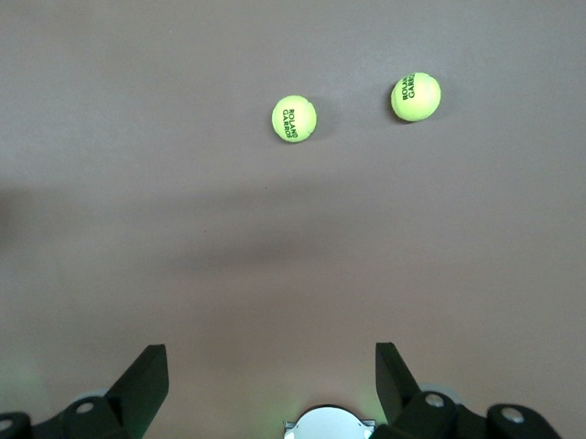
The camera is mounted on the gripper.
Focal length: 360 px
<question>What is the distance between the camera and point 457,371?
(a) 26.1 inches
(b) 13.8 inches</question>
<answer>a</answer>
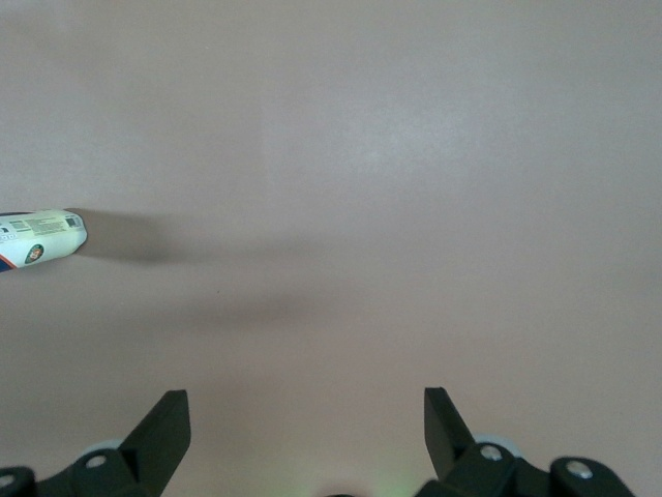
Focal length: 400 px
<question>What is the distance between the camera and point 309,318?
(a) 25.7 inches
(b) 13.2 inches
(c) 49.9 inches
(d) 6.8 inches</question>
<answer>a</answer>
